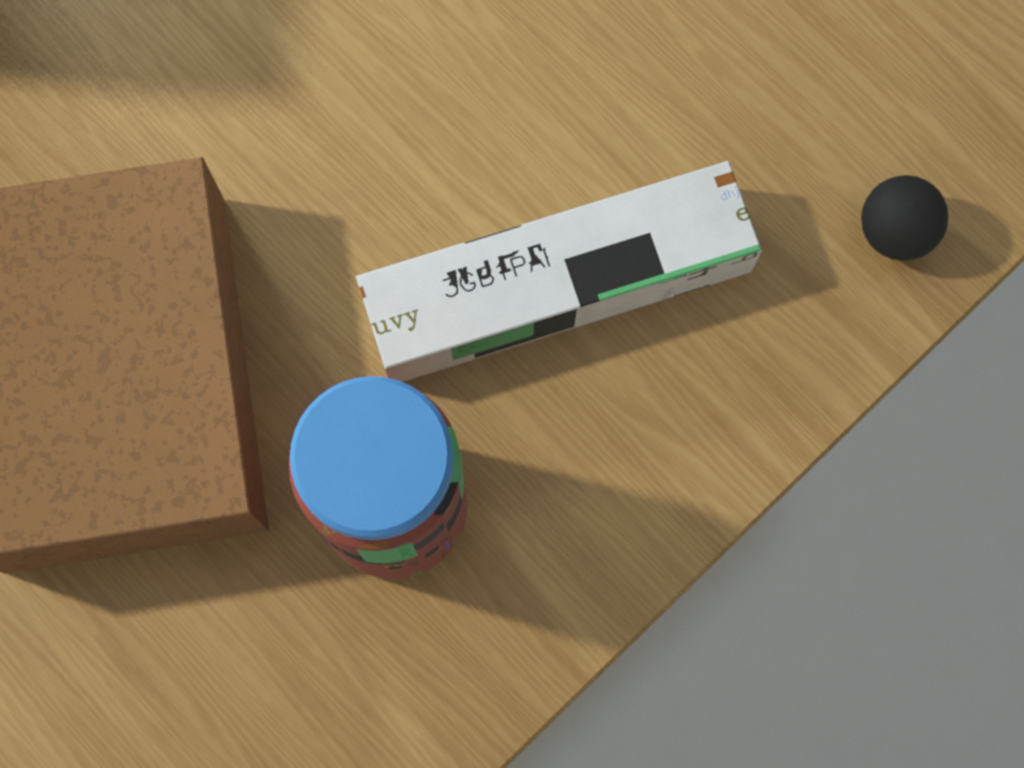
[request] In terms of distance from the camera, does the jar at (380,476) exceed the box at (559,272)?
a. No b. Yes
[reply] a.
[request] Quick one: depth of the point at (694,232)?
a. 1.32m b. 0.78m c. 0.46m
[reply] b.
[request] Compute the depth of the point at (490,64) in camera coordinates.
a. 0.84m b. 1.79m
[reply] a.
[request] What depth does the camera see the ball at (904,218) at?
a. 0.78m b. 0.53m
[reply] a.
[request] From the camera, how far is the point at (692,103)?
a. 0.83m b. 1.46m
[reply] a.
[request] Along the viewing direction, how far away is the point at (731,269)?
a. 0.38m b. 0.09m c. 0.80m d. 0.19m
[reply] c.
